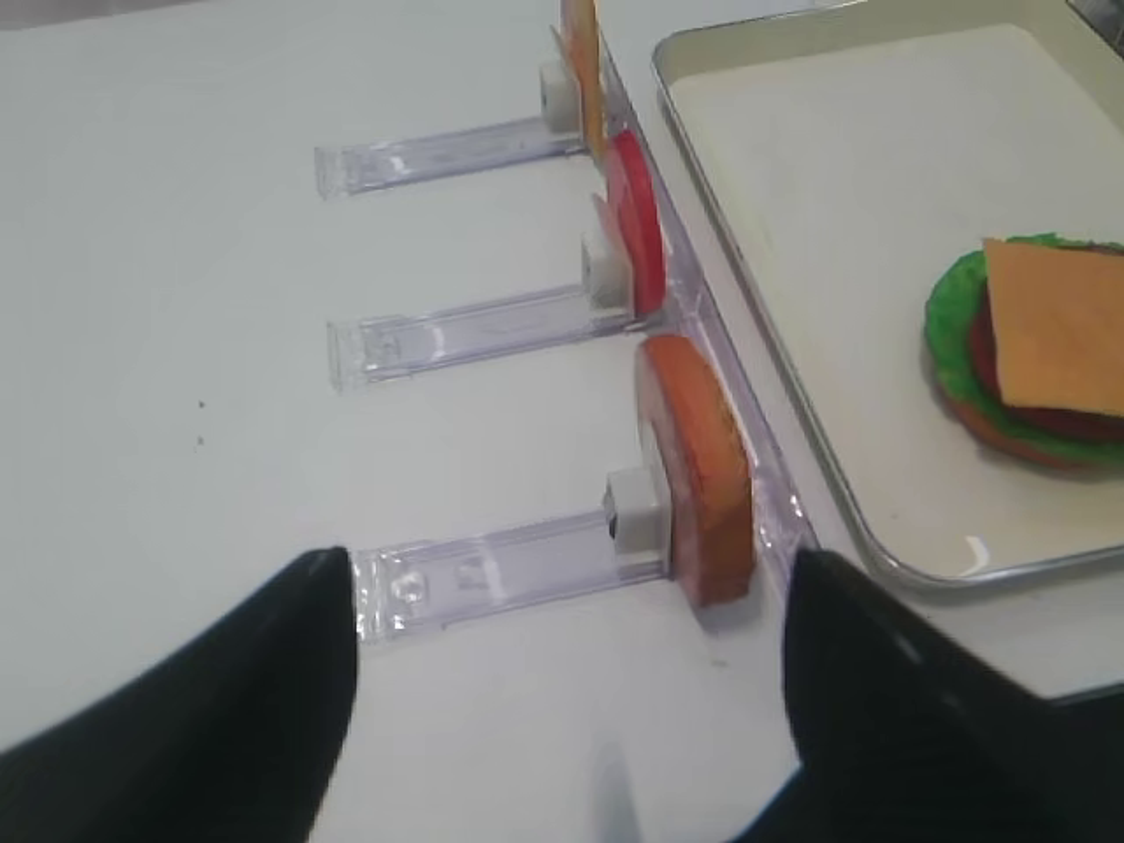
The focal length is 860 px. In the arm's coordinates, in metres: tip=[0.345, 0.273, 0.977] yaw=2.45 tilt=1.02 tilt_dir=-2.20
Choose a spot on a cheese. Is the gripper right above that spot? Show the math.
Cheese: pixel (1056, 297)
Spot straight below the gripper: (627, 837)
Error right in the image: about 0.184 m
Error up in the image: about 0.182 m
Image right, in the arm's axes = (cos(yaw), sin(yaw)) = (cos(2.45), sin(2.45)) = (-0.770, 0.638)
Image up, in the arm's axes = (-sin(yaw), cos(yaw)) = (-0.638, -0.770)
Move = error right * image right + error up * image up = 0.184 * (-0.770, 0.638) + 0.182 * (-0.638, -0.770) = (-0.258, -0.023) m
New position = tip + move = (0.345, 0.273) + (-0.258, -0.023) = (0.087, 0.250) m
Distance to move = sqrt((-0.258)^2 + (-0.023)^2) = 0.259 m
Lined up (within 0.02 m)? 0.259 >= 0.02, so no
